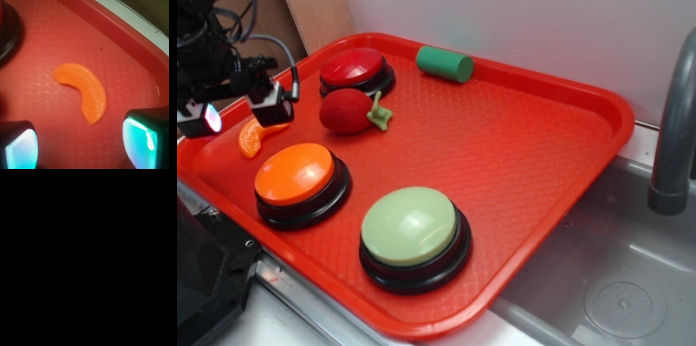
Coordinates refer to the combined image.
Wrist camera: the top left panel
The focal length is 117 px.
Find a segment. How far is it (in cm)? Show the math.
Position in the image: (84, 90)
Edges: (64, 63), (103, 114)
Size in the image = √((103 - 64)² + (114 - 63)²) = 64 px
True size ≈ 5.6 cm
Depth = focal length · true size / size in the image = 117 · 5.6 / 64 = 10.2 cm
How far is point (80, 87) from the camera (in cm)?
10.3
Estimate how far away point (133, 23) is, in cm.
13.8
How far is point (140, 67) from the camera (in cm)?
12.3
